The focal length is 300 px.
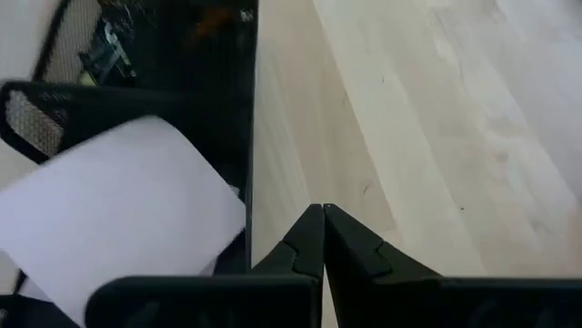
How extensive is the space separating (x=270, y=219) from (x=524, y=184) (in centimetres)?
16.8

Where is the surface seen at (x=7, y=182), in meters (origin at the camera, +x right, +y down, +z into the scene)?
(-0.148, 0.009, 0.152)

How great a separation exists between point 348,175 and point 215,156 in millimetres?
79

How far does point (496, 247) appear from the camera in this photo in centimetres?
17.1

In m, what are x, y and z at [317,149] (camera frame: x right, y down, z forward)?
(0.016, -0.009, 0.184)

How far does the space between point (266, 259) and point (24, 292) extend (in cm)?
14.0

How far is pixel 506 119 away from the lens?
21.3 cm

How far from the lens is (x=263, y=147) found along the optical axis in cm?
18.0

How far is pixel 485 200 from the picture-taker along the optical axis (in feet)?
0.600

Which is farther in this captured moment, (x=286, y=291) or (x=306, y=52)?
(x=306, y=52)

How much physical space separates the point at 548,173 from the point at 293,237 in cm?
21.2

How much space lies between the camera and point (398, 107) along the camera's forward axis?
204mm

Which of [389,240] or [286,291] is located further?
[389,240]

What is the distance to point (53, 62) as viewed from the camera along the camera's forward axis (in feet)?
0.600

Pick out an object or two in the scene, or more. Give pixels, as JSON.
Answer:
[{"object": "pale sheet", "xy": [119, 214]}]

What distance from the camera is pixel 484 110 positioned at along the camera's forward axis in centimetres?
21.4

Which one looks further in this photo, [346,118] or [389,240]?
[346,118]

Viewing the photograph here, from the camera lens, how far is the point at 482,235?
173 millimetres
